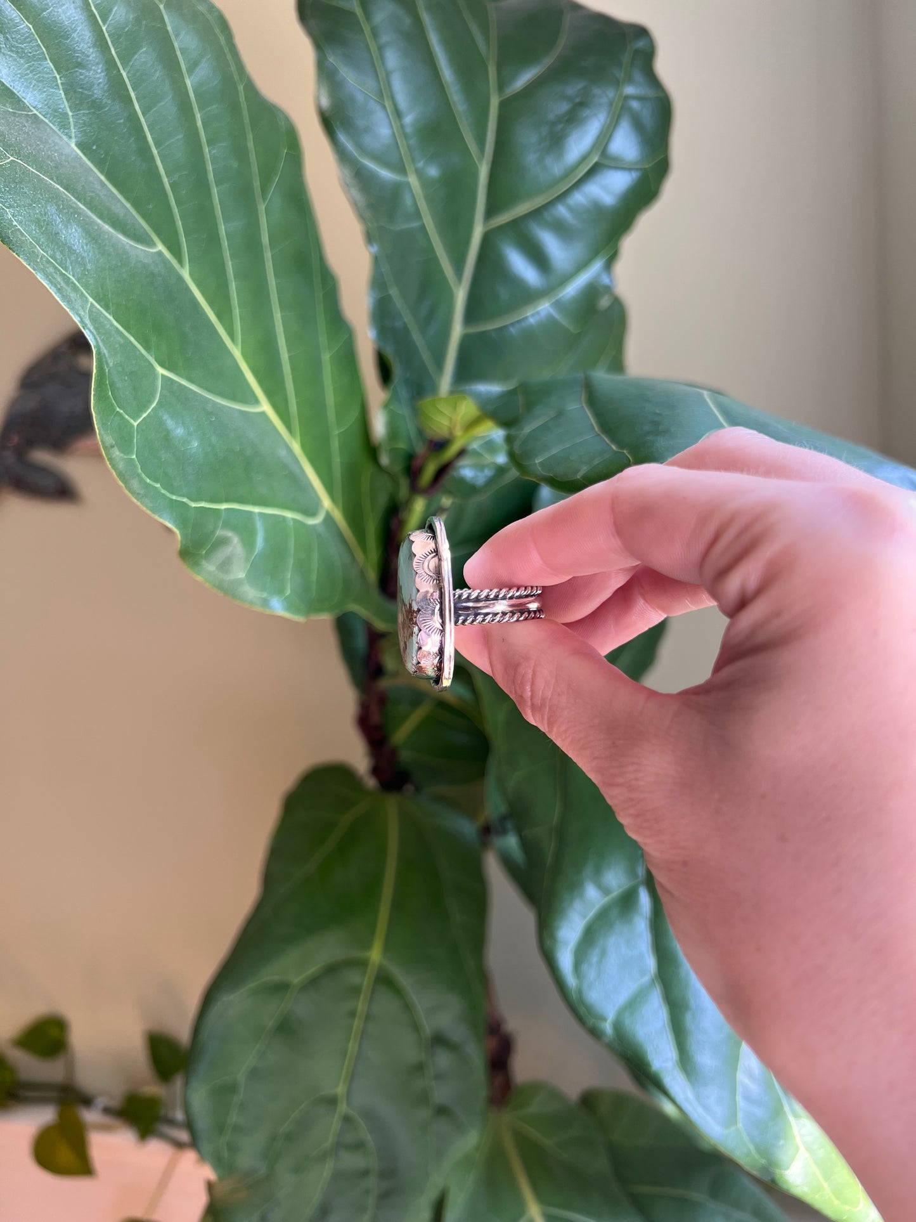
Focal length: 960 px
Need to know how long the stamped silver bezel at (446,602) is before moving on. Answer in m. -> Around 0.028 metres, longest side.
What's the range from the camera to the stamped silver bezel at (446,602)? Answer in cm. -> The depth is 15.9 centimetres.
